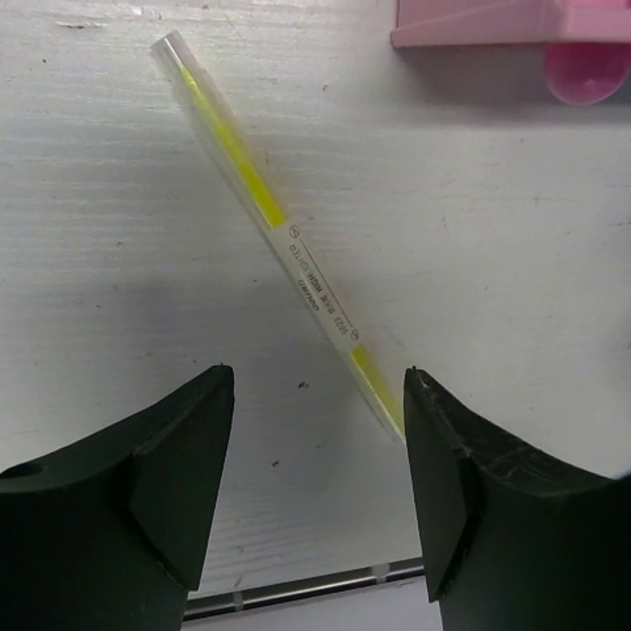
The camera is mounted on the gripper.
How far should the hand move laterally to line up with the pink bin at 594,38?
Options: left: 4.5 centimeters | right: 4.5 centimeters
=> right: 4.5 centimeters
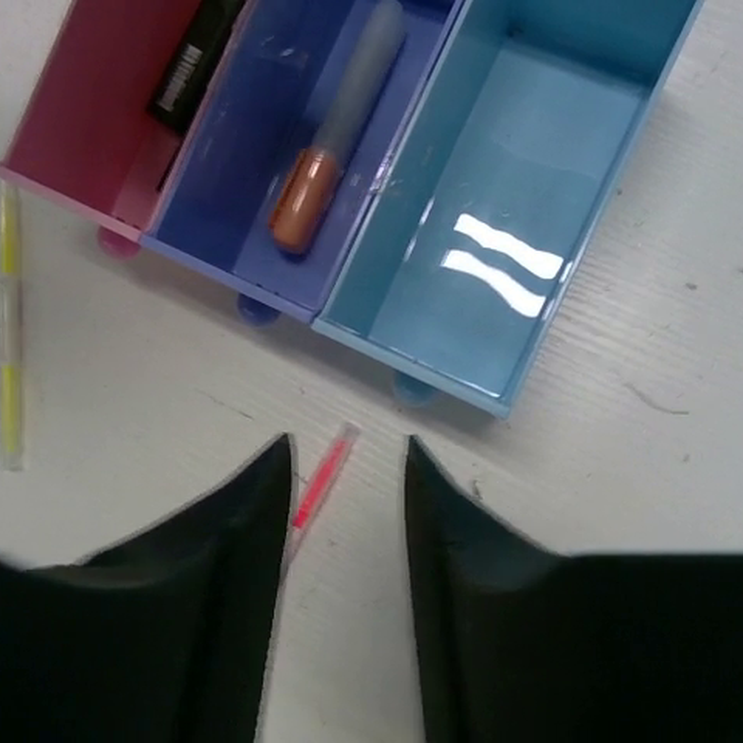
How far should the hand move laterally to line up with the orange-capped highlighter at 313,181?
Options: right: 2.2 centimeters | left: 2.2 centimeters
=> left: 2.2 centimeters
